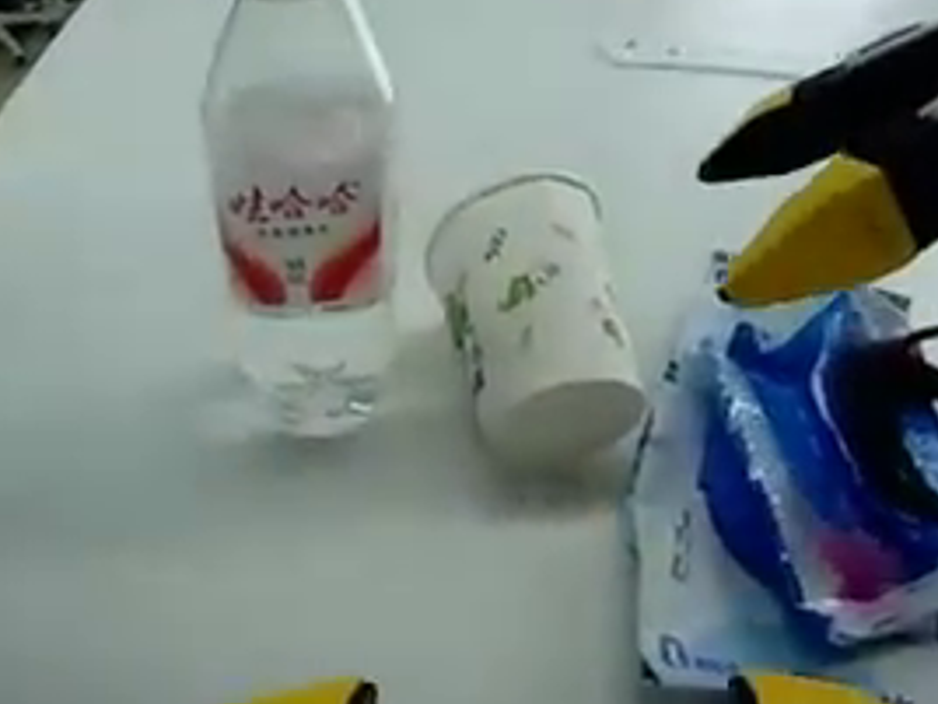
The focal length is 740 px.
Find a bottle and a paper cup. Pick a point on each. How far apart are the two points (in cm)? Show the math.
Bottle: at (295, 89), depth ≈ 16.0 cm
Paper cup: at (519, 264), depth ≈ 23.3 cm
Difference in the image plane ≈ 6.1 cm
Depth difference = 23.3 - 16.0 = 7.3 cm
Total distance = sqrt(difference in the image plane^2 + depth difference^2) = sqrt(6.1^2 + 7.3^2) = 9.5 cm
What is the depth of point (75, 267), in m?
0.289
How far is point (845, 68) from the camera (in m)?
0.229
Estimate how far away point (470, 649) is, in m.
0.202
